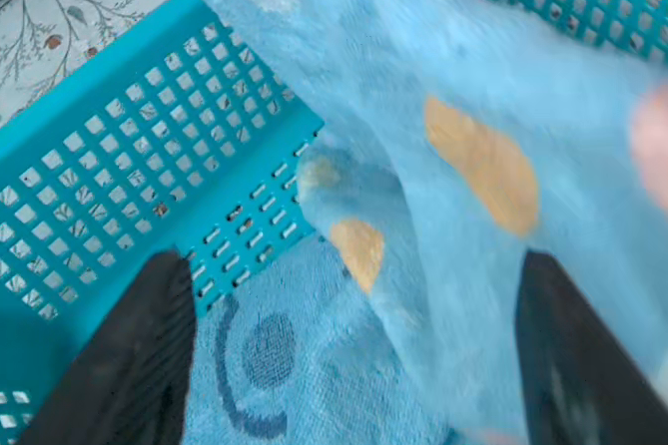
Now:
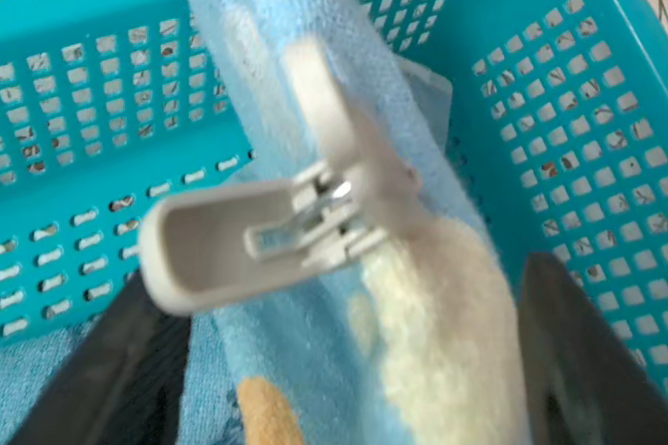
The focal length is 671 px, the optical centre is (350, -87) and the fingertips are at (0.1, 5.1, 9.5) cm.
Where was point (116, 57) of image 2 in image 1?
[167, 86]
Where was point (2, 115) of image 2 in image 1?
[112, 164]
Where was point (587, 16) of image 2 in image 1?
out of view
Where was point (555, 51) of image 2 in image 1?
out of view
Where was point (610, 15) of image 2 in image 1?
out of view
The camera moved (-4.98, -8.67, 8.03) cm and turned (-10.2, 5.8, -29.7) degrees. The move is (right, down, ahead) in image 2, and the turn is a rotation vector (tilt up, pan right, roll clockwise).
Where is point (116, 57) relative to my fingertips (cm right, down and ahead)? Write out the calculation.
In image 1: (167, 86)
Lens distortion: small
Without the rotation = (167, 86) rotated by (10.2, -5.8, 29.7) degrees = (65, -160)
Parallax in y = -160 − 57 = -217 px
Pixels from centre = -160 − (-87) = -73 px
Depth = (focal length × move down − pixels from centre × move ahead) ÷ parallax = (671 × (-8.67) − (-73) × 8.03) ÷ (-217) = (-5817.57 − (-586.19)) ÷ (-217) = -5231.38 ÷ (-217) = 24.1 cm
Right of the camera ≈ -8.4 cm
Down from the camera ≈ 4.8 cm
From the fingertips = (right, down, depth) − fingertips = (-8.4, 4.8, 24.1) − (0.1, 5.1, 9.5) = (-8.5, -0.3, 14.6) cm
Between the fingers? no
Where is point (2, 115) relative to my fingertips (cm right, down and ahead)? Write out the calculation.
In image 1: (112, 164)
Lens distortion: small
Without the rotation = (112, 164) rotated by (10.2, -5.8, 29.7) degrees = (-22, -119)
Parallax in y = -119 − 115 = -234 px
Pixels from centre = -119 − (-87) = -32 px
Depth = (focal length × move down − pixels from centre × move ahead) ÷ parallax = (671 × (-8.67) − (-32) × 8.03) ÷ (-234) = (-5817.57 − (-256.96)) ÷ (-234) = -5560.61 ÷ (-234) = 23.8 cm
Right of the camera ≈ -12.4 cm
Down from the camera ≈ 6.7 cm
From the fingertips = (right, down, depth) − fingertips = (-12.4, 6.7, 23.8) − (0.1, 5.1, 9.5) = (-12.5, 1.6, 14.3) cm
Between the fingers? no
